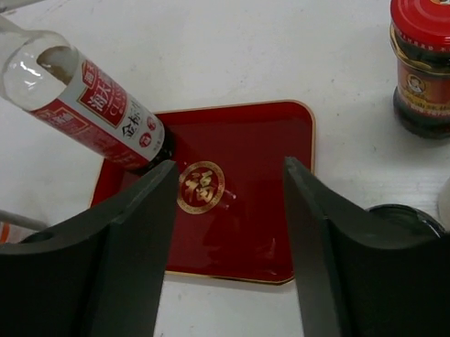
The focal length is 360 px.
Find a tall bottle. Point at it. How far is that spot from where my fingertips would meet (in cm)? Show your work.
Where the fingertips would meet: at (229, 167), depth ≈ 14.9 cm
Tall bottle: at (41, 73), depth ≈ 25.7 cm
Ahead = object depth - fingertip depth = 25.7 - 14.9 = 10.8 cm
Right of the fingertips ≈ -13.9 cm
Down from the fingertips ≈ -5.3 cm
Straight-line distance = √(ahead² + right² + down²) = √(10.8² + (-13.9)² + (-5.3)²) = 18.4 cm
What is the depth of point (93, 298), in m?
0.064
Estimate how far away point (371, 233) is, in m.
0.073
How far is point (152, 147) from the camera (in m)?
0.360
